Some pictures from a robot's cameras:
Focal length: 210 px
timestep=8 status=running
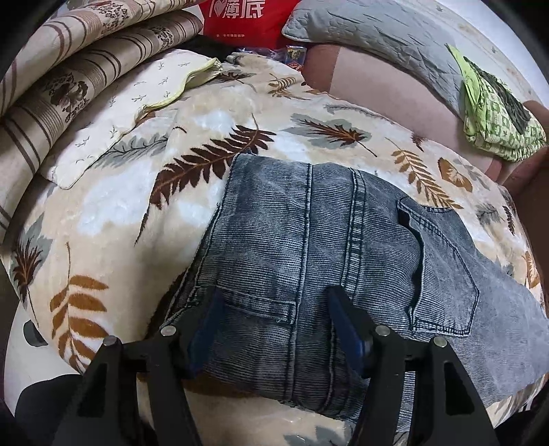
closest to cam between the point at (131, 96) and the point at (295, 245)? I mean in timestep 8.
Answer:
The point at (295, 245)
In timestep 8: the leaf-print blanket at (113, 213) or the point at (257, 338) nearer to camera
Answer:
The point at (257, 338)
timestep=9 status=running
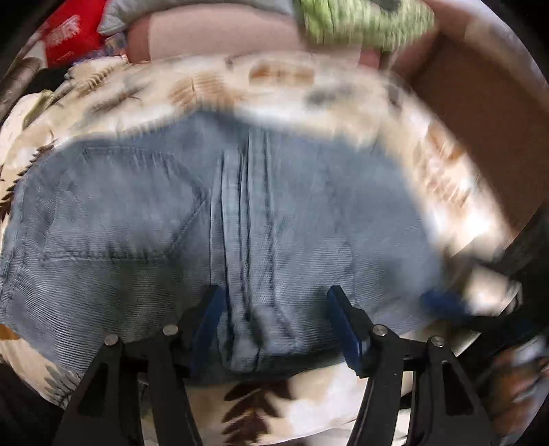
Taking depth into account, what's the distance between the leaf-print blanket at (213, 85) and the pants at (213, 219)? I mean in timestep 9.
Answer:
25.4cm
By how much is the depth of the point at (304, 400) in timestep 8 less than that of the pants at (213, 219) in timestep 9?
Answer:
5.9cm
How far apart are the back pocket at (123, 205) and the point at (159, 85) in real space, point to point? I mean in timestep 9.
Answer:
27.6cm
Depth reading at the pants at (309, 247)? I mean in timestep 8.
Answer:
12.8cm
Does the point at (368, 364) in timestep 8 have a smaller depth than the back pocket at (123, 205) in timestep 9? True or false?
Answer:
True
